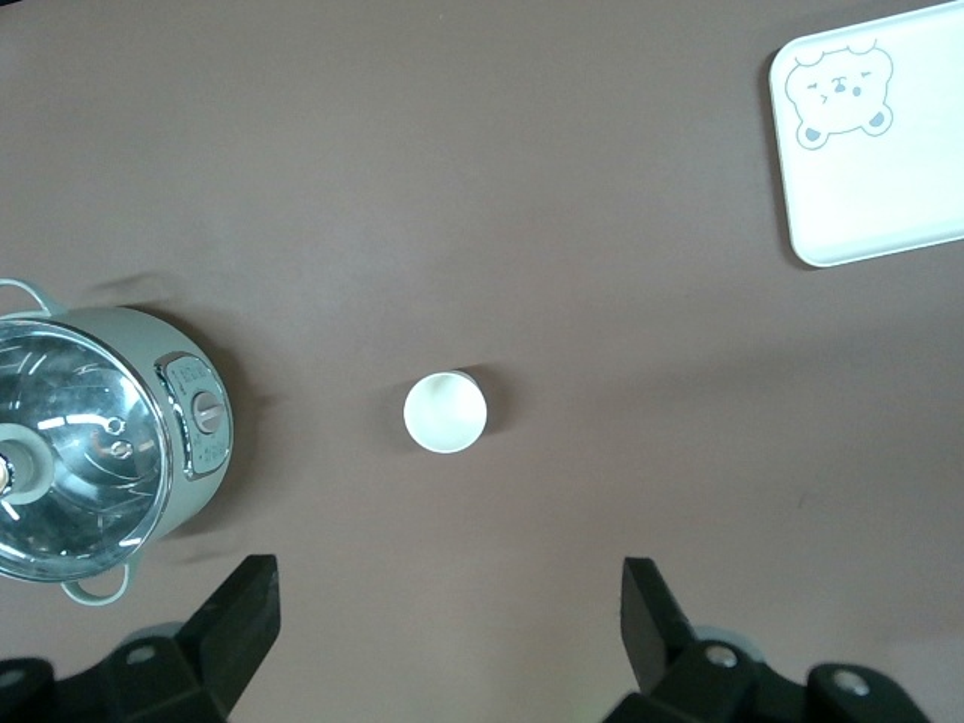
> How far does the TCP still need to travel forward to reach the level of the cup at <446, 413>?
0.381m.
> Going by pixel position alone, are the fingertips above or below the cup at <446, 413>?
Below.
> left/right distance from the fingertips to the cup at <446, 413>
Left: 0.028m.
